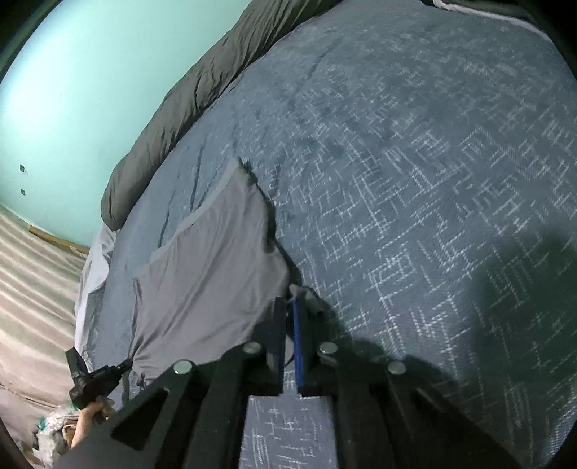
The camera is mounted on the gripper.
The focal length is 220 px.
Query: Pick the nearer of the spot at pixel [446, 360] and the spot at pixel [178, 293].
Result: The spot at pixel [446, 360] is closer to the camera.
Query: Pick the nearer of the shorts near [209, 267] and the spot at pixel [334, 185].
Result: The spot at pixel [334, 185] is closer to the camera.
Query: Pick the nearer of the spot at pixel [139, 250] and the spot at pixel [222, 129].
Result: The spot at pixel [222, 129] is closer to the camera.
Query: Pick the nearer of the spot at pixel [387, 356] and the spot at pixel [176, 279].
Result: The spot at pixel [387, 356] is closer to the camera.
Query: The spot at pixel [139, 250] and the shorts near [209, 267]: distance?
Result: That's roughly 41.3 cm.
